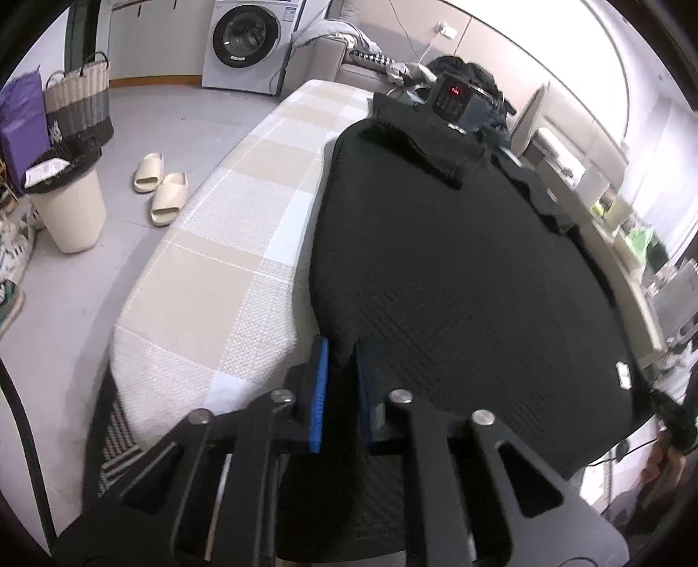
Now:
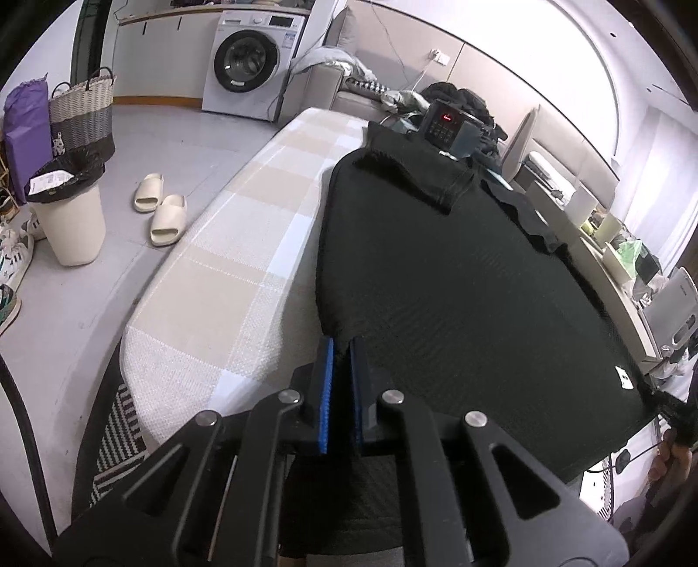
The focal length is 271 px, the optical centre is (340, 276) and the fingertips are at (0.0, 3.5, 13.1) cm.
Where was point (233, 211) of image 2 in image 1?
[228, 190]
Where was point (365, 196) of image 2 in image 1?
[370, 170]
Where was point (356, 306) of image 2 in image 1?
[358, 299]
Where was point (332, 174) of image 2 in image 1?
[335, 146]
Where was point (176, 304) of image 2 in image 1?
[165, 298]
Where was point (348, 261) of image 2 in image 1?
[353, 243]
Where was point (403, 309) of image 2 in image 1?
[412, 297]
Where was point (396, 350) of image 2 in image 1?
[404, 344]
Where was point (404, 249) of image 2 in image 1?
[413, 228]
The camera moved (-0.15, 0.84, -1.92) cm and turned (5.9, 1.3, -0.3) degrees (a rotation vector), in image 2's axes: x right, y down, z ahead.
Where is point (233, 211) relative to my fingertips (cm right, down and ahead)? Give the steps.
Same point in image 1: (228, 190)
Lens distortion: too large to triangulate
Depth ≈ 23.9 cm
Right of the camera ≈ -10.2 cm
Down from the camera ≈ -6.2 cm
From the fingertips = (right, down, depth) - fingertips = (-10.2, -6.2, 23.9) - (0.0, 3.5, 13.1) = (-10.2, -9.7, 10.8) cm
If I closed now, would that point be between the fingertips? no
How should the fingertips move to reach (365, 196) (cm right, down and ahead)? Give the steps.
Same point in image 1: (370, 170)
Lens distortion: small
Without the rotation = (370, 170) rotated by (-5.9, -1.3, 0.3) degrees = (363, 201)
Shift in y = 201 - 196 = 5 px, too small to triangulate
Depth ≈ 30.7 cm
Right of the camera ≈ 2.9 cm
Down from the camera ≈ -9.4 cm
From the fingertips = (right, down, depth) - fingertips = (2.9, -9.4, 30.7) - (0.0, 3.5, 13.1) = (2.9, -12.9, 17.6) cm
If I closed now, would that point be between the fingertips? no
